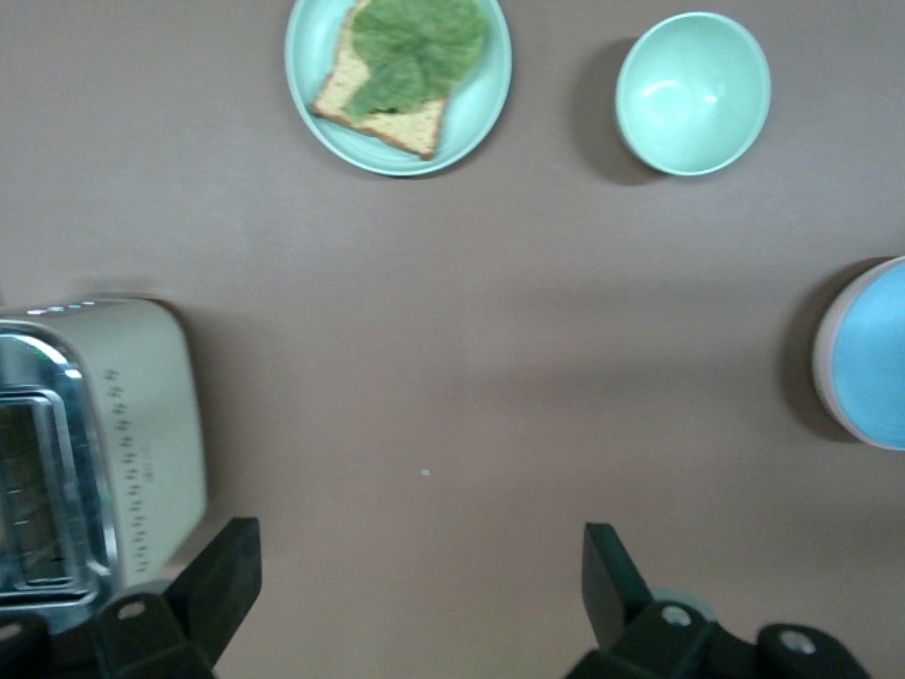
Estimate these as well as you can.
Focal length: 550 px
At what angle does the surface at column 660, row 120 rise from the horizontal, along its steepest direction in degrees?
Approximately 7 degrees
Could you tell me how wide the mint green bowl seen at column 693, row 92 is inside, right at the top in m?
Approximately 0.125 m
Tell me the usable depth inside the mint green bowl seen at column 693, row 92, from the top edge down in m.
Approximately 0.041 m
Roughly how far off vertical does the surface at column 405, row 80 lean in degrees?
Approximately 89 degrees
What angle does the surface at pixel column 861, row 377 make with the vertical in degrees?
Approximately 82 degrees
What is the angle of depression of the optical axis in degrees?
Approximately 80 degrees
